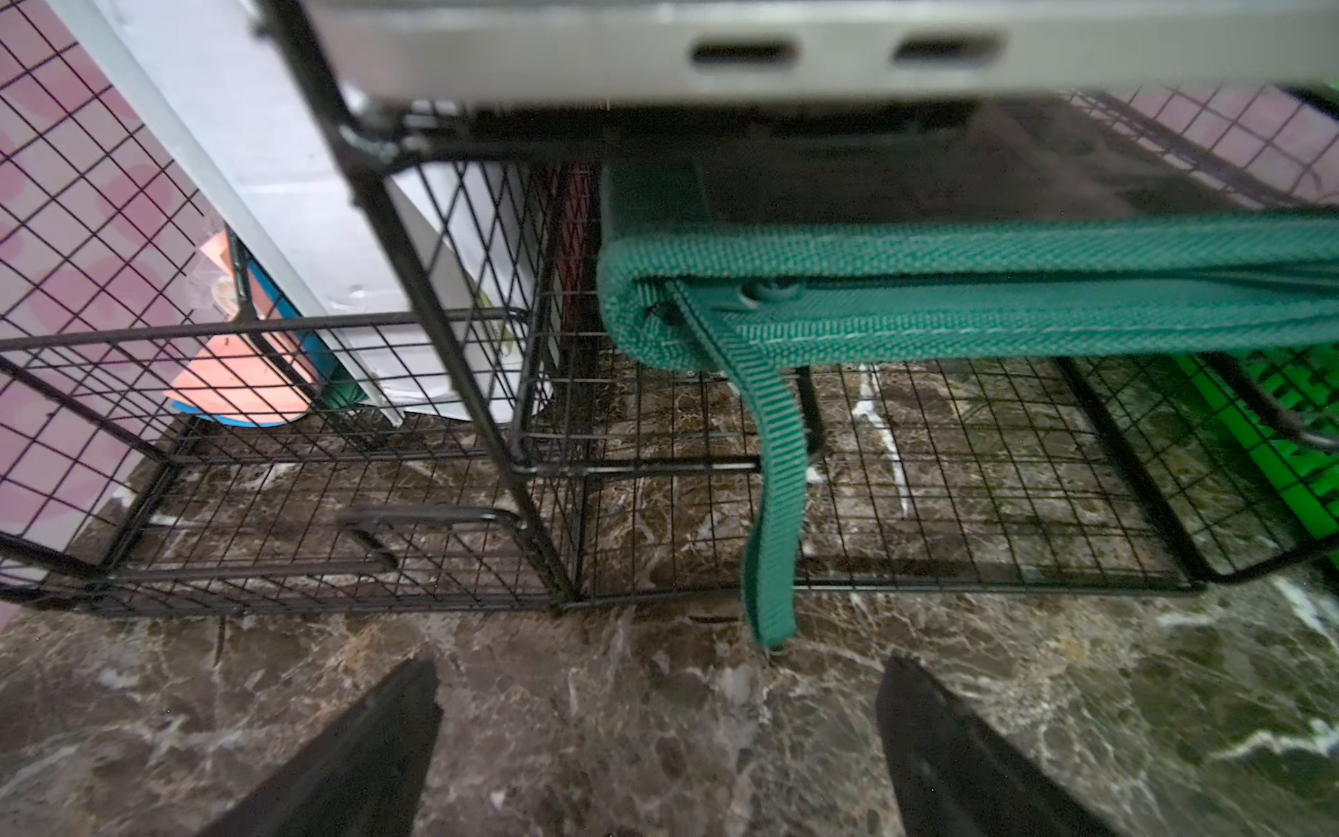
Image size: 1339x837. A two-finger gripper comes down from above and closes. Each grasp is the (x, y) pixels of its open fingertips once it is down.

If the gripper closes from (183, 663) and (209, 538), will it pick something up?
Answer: Yes

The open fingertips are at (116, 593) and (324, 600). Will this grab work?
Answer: Yes

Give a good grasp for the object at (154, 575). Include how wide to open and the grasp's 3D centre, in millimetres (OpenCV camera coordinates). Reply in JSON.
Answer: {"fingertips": [[195, 637], [241, 558]], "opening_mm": 26, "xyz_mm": [-153, 59, 165]}

